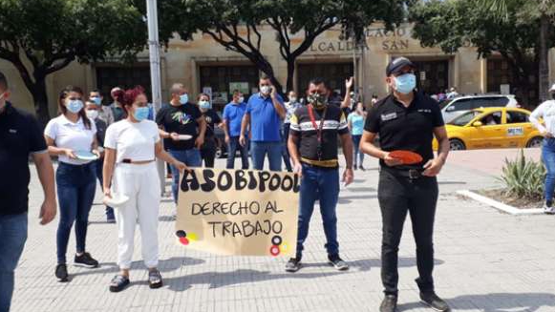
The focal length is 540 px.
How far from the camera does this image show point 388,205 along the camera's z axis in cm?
431

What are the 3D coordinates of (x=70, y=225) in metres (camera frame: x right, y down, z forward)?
(-2.08, 0.70, 5.42)

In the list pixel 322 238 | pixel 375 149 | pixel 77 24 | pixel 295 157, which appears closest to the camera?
pixel 375 149

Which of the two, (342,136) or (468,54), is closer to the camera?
(342,136)

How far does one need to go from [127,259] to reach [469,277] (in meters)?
3.24

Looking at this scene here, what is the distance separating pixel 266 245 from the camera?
17.9 feet

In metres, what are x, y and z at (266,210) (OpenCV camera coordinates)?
(-0.11, 0.55, 5.47)

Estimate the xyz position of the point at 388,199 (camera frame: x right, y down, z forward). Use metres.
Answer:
(0.89, 0.35, 4.31)

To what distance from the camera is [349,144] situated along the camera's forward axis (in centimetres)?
556

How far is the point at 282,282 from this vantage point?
5.15 m

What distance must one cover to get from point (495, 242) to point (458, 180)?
4.82m

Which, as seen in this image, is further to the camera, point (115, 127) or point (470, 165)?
point (470, 165)

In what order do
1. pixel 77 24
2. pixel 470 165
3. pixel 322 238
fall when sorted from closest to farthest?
pixel 322 238 < pixel 470 165 < pixel 77 24

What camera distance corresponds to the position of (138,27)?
71.4 feet

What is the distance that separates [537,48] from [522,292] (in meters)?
22.3

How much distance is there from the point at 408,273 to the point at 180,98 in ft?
13.2

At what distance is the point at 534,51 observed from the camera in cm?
2570

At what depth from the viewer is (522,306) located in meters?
4.40

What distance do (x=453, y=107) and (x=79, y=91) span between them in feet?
56.2

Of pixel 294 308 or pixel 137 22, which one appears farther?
pixel 137 22

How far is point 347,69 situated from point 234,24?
11553mm

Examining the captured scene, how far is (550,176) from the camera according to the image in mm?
7479

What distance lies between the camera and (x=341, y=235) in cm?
690
